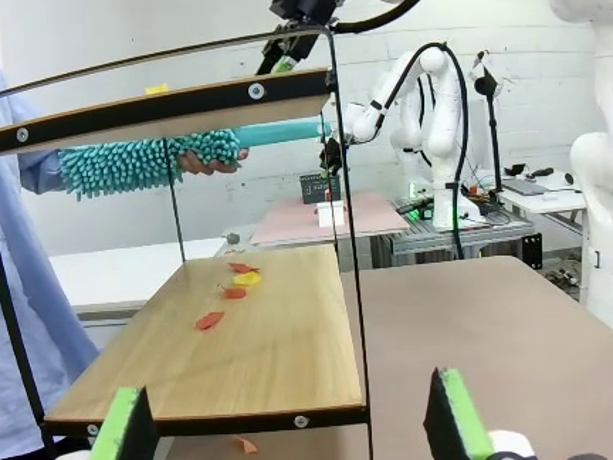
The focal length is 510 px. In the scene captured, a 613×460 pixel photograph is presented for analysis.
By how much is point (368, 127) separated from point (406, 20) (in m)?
1.87

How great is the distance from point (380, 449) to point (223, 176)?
10.573ft

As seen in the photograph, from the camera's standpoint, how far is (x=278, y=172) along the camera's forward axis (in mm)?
3589

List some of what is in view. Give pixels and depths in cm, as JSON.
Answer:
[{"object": "shelf", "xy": [234, 344], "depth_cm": 37.6}]

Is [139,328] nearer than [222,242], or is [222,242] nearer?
[139,328]

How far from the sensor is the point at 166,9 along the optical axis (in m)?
3.37

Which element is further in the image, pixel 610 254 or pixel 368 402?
pixel 610 254

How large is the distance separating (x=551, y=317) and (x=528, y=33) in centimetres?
343.9

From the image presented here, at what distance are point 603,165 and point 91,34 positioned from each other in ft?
8.82

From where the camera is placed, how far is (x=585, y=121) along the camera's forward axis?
140.75 inches

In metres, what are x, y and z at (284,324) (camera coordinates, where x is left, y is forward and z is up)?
(0.017, 0.408, -0.076)

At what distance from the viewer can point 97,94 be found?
262.5cm

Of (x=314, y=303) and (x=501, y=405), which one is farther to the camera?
(x=501, y=405)

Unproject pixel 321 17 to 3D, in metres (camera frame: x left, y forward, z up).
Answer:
(-0.029, 0.751, 0.327)

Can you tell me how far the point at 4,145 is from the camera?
0.24 m

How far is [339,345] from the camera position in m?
0.35

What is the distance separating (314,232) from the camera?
6.339 feet

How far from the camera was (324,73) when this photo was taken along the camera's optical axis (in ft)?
0.78
